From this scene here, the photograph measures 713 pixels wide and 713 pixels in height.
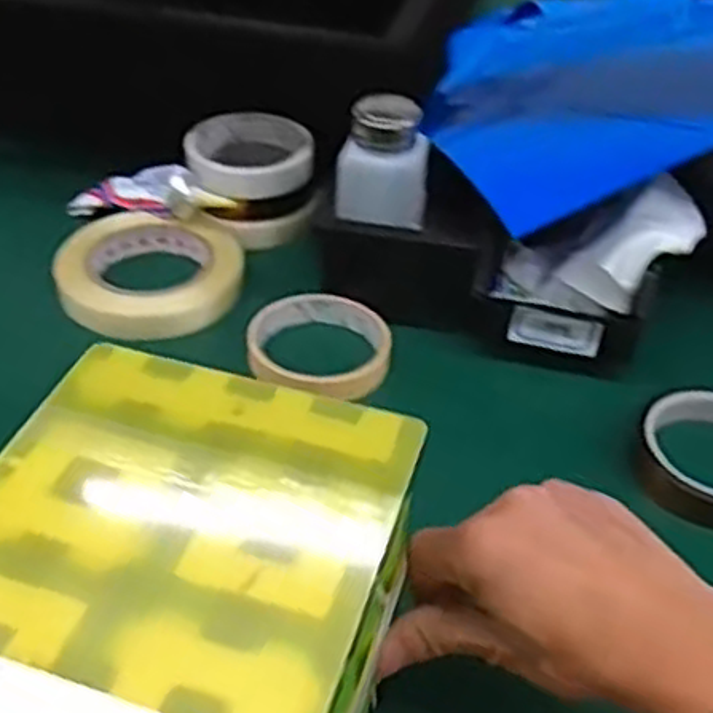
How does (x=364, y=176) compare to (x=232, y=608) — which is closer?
(x=232, y=608)

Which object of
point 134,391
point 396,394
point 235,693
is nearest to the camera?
point 235,693

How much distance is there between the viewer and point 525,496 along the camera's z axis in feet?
1.262

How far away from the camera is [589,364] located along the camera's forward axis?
586 mm

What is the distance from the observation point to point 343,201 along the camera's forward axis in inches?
23.96

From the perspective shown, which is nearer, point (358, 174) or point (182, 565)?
point (182, 565)

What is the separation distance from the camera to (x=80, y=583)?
0.301 meters

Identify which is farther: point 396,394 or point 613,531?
point 396,394

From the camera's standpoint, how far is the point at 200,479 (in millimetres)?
337

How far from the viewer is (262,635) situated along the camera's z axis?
28.9 centimetres

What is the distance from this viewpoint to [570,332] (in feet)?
1.933

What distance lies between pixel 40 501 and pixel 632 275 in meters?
0.388

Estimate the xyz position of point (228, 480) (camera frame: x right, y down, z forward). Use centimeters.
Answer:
(-4.5, 4.3, 33.7)

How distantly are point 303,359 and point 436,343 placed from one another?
0.293 feet

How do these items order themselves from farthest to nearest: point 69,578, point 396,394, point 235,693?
point 396,394, point 69,578, point 235,693

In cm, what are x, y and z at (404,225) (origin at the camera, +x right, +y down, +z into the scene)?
(3.0, -8.3, 61.6)

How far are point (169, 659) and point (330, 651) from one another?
4.7 cm

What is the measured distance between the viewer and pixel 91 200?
0.713 metres

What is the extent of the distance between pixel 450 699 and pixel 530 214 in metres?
0.276

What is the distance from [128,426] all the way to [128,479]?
0.027m

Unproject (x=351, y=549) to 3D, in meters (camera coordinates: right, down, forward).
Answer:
(-0.002, 0.062, 0.314)

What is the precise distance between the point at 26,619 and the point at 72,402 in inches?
3.70

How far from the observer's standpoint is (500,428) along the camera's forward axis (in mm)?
567
